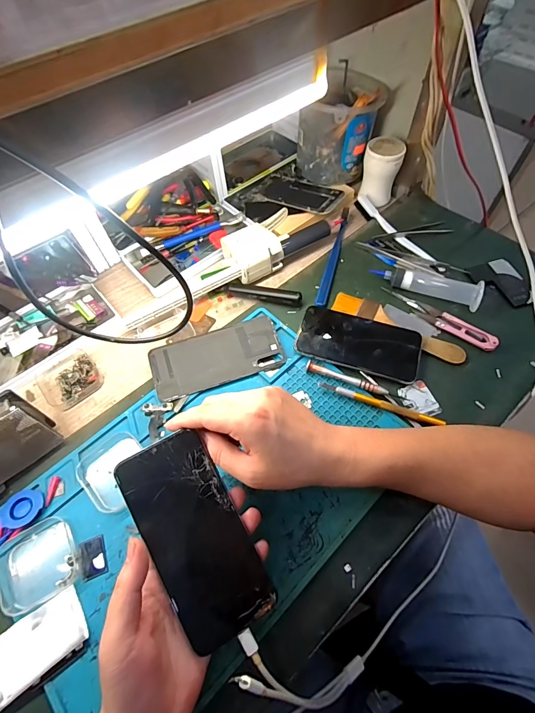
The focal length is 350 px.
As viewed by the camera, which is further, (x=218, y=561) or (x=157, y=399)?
(x=157, y=399)

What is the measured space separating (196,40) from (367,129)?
376 mm

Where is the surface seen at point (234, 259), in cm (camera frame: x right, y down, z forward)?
(-4.5, -13.1, 47.2)

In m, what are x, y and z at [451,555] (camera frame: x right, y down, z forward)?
(0.274, 0.298, 0.524)

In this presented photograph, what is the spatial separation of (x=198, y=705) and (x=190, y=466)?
17.5 cm

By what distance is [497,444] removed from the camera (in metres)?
0.303

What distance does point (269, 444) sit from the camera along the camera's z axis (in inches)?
10.49

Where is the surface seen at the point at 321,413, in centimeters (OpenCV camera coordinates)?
(5.9, 6.3, 38.4)

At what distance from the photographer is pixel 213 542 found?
27.9 centimetres

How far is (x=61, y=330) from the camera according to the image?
455 mm

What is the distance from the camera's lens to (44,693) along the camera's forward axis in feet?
0.892

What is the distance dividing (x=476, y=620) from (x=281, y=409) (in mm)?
448

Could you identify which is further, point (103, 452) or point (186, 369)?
point (186, 369)

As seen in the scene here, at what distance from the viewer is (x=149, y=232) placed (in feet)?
1.677

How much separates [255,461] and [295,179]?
49.2 centimetres

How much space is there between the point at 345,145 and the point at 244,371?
364mm

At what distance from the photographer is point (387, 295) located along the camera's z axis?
18.42 inches

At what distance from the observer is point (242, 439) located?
0.272m

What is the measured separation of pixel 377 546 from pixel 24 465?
35.3 centimetres

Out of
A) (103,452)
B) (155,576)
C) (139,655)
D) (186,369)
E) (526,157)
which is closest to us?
(139,655)

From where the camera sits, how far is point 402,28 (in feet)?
1.476

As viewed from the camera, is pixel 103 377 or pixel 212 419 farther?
pixel 103 377

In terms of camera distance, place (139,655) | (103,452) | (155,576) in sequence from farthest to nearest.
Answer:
1. (103,452)
2. (155,576)
3. (139,655)
